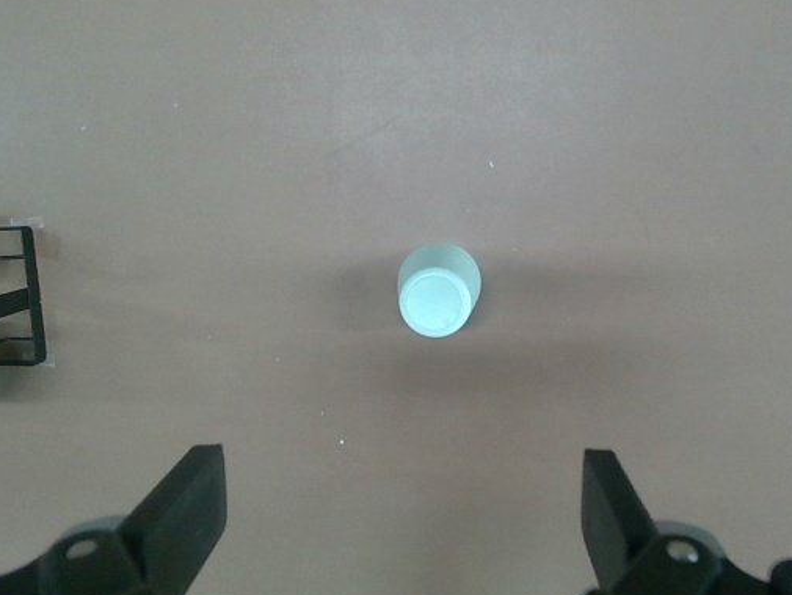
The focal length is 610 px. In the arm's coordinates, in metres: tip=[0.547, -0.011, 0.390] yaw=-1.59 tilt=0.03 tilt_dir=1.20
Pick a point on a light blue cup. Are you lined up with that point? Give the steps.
Light blue cup: at (438, 275)
Going straight down, the gripper lands at: (446, 279)
Gap right in the image ~ -0.006 m
Gap up in the image ~ 0.003 m
Image right, in the arm's axes = (cos(yaw), sin(yaw)) = (cos(-1.59), sin(-1.59)) = (-0.019, -1.000)
Image up, in the arm's axes = (-sin(yaw), cos(yaw)) = (1.000, -0.019)
Move = gap right * image right + gap up * image up = -0.006 * (-0.019, -1.000) + 0.003 * (1.000, -0.019) = (0.003, 0.006) m
Goal = tip + move = (0.547, -0.011) + (0.003, 0.006) = (0.550, -0.005) m
Distance to move = sqrt(0.003**2 + 0.006**2) = 0.007 m
Lined up (within 0.02 m)? 0.007 < 0.02, so yes
